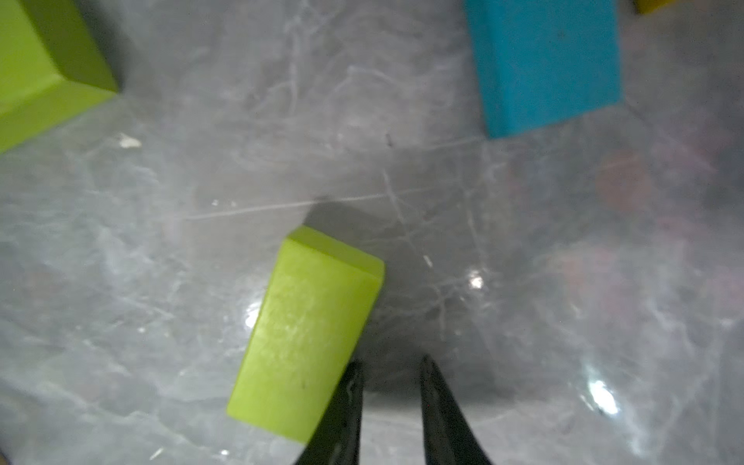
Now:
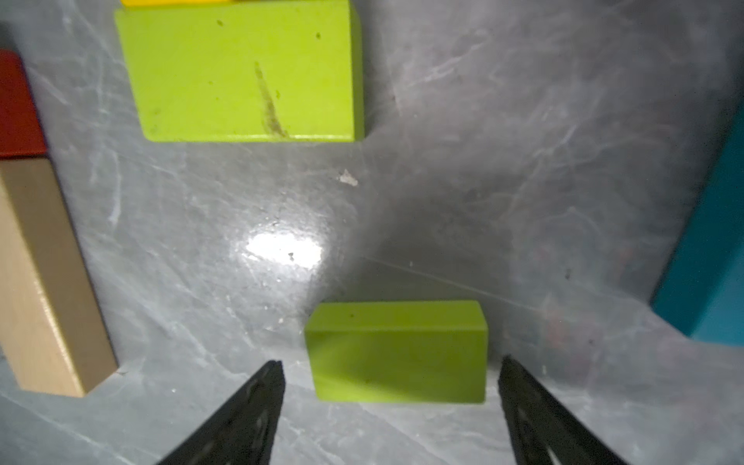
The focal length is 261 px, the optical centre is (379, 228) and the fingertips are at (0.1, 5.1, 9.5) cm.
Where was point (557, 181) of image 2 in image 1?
[322, 47]
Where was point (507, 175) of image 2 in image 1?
[272, 63]
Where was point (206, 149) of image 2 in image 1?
out of view
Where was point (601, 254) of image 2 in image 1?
[408, 103]
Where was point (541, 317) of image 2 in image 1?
[391, 201]
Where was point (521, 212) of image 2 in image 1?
[306, 96]
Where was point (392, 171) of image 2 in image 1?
[165, 113]
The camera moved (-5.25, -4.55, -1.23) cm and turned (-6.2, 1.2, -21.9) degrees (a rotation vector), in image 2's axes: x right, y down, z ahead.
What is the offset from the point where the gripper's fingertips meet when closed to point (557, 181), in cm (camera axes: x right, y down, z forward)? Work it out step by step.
Same point in image 1: (322, 47)
Lens distortion: small
With the camera's turn undone = (322, 47) rotated by (6.2, -1.2, 21.9) degrees = (395, -9)
Parallax in y = -9 - 181 = -190 px
Pixels from centre = -9 - 228 = -237 px
Depth = (focal length · move down - pixels from centre · move ahead) / parallax = (261 · (-4.55) - (-237) · (-1.23)) / (-190) = (-1187.55 - 291.51) / (-190) = -1479.06 / (-190) = 7.8 cm
Right of the camera = (x - centre x) · depth / focal length = (557 - 379) · 7.8 / 261 = 5.3 cm
Down from the camera = (y - centre y) · depth / focal length = (181 - 228) · 7.8 / 261 = -1.4 cm
Offset = (right, down, depth) - fingertips = (5.3, -1.4, 7.8) - (0.1, 5.1, 9.5) = (5.2, -6.5, -1.7) cm
If I closed now, would that point be between the fingertips? no
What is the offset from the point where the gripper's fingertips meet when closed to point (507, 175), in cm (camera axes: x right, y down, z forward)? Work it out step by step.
Same point in image 1: (272, 63)
Lens distortion: small
With the camera's turn undone = (272, 63) rotated by (6.2, -1.2, 21.9) degrees = (338, -13)
Parallax in y = -13 - 175 = -188 px
Pixels from centre = -13 - 228 = -241 px
Depth = (focal length · move down - pixels from centre · move ahead) / parallax = (261 · (-4.55) - (-241) · (-1.23)) / (-188) = (-1187.55 - 296.43) / (-188) = -1483.98 / (-188) = 7.9 cm
Right of the camera = (x - centre x) · depth / focal length = (507 - 379) · 7.9 / 261 = 3.9 cm
Down from the camera = (y - centre y) · depth / focal length = (175 - 228) · 7.9 / 261 = -1.6 cm
Offset = (right, down, depth) - fingertips = (3.9, -1.6, 7.9) - (0.1, 5.1, 9.5) = (3.8, -6.7, -1.6) cm
If I closed now, would that point be between the fingertips? no
